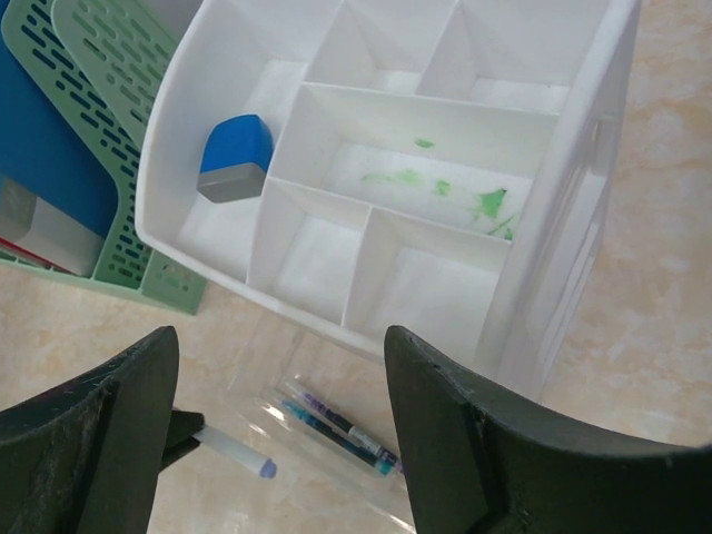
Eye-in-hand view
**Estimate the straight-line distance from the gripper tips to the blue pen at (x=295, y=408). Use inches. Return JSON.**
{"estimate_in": 13.1}

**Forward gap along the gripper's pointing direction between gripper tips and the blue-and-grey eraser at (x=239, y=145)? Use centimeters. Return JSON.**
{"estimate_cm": 17.3}

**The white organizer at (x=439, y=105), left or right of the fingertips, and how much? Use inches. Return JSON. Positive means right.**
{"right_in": 2.7}

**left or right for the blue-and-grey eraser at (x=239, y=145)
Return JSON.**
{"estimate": "left"}

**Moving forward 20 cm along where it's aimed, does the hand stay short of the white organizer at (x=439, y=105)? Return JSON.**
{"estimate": false}

